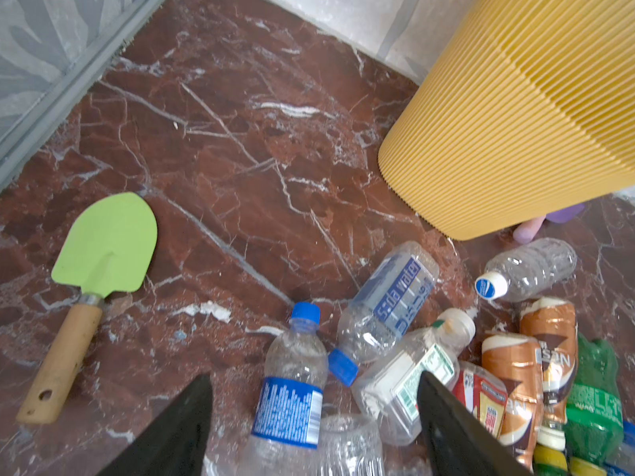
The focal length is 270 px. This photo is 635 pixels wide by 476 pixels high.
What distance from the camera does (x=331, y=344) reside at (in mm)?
302

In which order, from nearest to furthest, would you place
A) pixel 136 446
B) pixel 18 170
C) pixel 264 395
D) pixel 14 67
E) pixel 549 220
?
pixel 136 446 < pixel 264 395 < pixel 18 170 < pixel 14 67 < pixel 549 220

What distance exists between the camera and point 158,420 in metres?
0.071

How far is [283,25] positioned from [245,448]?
0.543m

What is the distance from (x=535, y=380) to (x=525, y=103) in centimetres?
27.1

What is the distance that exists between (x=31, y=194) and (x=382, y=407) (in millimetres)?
382

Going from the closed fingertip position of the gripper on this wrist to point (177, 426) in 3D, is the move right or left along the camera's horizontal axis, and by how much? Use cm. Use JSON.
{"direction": "left", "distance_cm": 3.6}

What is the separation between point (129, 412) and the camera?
22.9cm

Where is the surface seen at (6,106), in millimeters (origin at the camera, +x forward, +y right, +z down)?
(299, -353, -140)

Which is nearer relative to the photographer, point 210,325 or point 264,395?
point 264,395

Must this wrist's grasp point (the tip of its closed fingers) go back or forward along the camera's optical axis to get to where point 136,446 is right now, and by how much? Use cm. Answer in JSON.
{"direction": "back", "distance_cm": 3.1}

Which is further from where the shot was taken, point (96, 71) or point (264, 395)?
point (96, 71)

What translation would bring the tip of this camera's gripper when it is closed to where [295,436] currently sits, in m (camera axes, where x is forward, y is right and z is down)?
(0.112, -0.015, 0.093)

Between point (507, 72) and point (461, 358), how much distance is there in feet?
0.995

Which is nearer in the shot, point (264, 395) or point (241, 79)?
point (264, 395)

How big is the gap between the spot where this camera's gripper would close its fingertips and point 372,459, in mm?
183

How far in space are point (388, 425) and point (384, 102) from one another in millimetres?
434

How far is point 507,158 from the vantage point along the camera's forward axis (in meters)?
0.269

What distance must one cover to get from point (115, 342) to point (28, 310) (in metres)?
0.074

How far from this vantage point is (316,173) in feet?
1.206

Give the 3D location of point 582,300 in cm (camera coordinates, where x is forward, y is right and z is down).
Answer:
(45.9, 45.1, 10.0)

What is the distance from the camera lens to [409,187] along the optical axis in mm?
377

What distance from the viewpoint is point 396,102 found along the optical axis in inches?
18.44

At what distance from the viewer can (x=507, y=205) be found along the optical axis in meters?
0.313

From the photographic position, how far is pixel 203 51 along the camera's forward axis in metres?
0.373

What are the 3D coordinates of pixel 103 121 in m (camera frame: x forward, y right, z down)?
(0.298, -0.241, -0.123)

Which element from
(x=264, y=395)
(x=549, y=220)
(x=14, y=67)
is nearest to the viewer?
(x=264, y=395)
